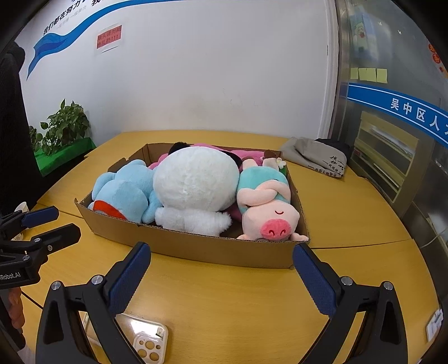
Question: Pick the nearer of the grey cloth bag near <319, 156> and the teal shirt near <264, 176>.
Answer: The teal shirt.

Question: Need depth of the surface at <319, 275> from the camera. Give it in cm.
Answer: 7.1 cm.

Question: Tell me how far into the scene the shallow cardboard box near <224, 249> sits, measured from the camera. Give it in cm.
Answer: 25.3 cm.

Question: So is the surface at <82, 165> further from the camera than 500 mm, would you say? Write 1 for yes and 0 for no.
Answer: 1

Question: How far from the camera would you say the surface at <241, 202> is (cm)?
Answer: 28.8 cm.

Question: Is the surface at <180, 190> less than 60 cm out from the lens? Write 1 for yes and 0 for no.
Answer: 1

